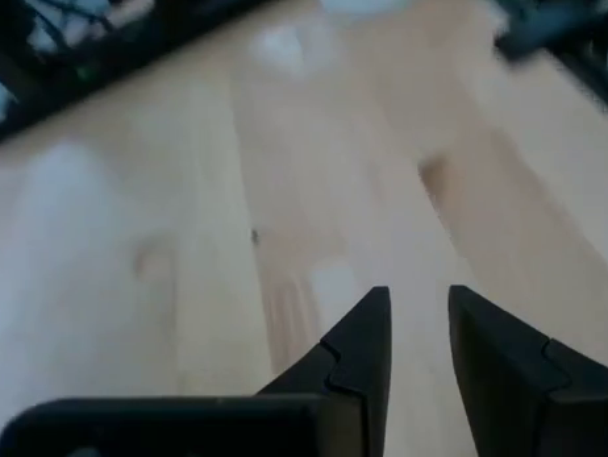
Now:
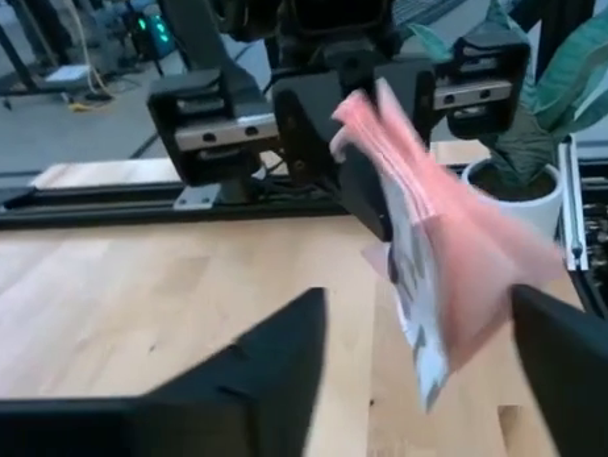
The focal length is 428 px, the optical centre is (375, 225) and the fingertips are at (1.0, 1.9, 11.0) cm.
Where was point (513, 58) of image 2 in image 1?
out of view
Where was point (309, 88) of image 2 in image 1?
out of view
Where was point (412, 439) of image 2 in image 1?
[313, 259]
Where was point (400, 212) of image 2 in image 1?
out of view
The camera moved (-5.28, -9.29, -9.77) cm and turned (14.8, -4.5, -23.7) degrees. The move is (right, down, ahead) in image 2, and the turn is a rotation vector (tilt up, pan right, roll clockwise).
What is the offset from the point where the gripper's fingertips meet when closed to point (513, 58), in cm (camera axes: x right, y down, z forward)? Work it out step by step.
Match in image 1: out of view, so can't triangulate
Depth by eye: about 21.7 cm
Right of the camera = (x - centre x) * depth / focal length = (513 - 375) * 21.7 / 428 = 7.0 cm
Down from the camera = (y - centre y) * depth / focal length = (58 - 225) * 21.7 / 428 = -8.5 cm
From the fingertips = (right, down, depth) - fingertips = (7.0, -8.5, 21.7) - (1.0, 1.9, 11.0) = (6.0, -10.4, 10.7) cm
Would the fingertips close on that exact spot? no
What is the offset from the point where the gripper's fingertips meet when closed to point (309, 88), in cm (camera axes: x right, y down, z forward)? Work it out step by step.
Match in image 1: out of view, so can't triangulate
Depth by eye: about 18.2 cm
Right of the camera = (x - centre x) * depth / focal length = (309 - 375) * 18.2 / 428 = -2.8 cm
Down from the camera = (y - centre y) * depth / focal length = (88 - 225) * 18.2 / 428 = -5.8 cm
From the fingertips = (right, down, depth) - fingertips = (-2.8, -5.8, 18.2) - (1.0, 1.9, 11.0) = (-3.8, -7.7, 7.2) cm
Would the fingertips close on that exact spot? no
